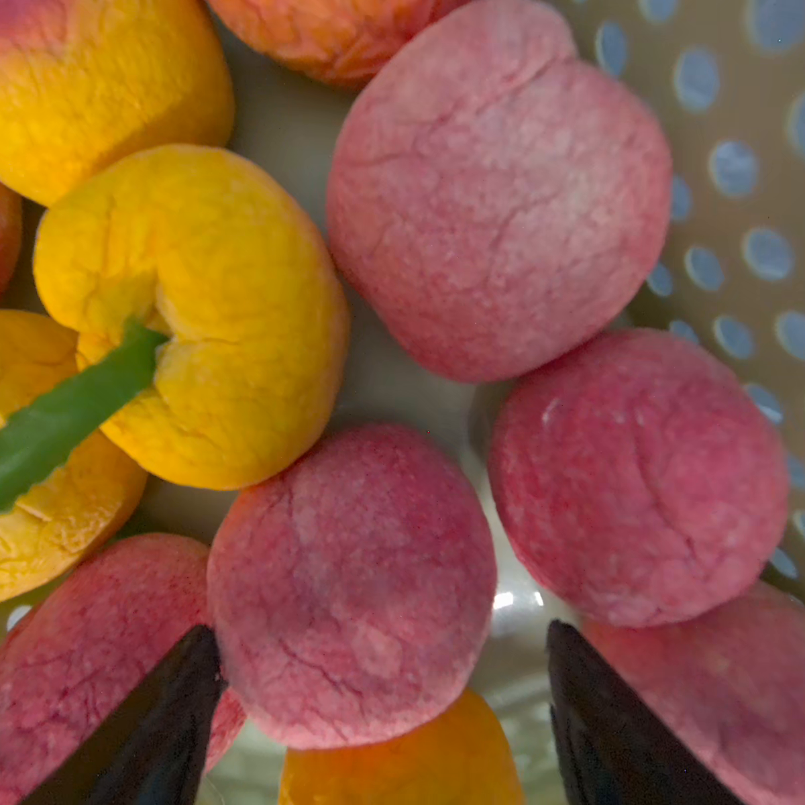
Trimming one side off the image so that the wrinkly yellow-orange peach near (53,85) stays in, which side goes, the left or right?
Right.
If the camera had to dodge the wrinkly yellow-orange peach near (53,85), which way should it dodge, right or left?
Right.
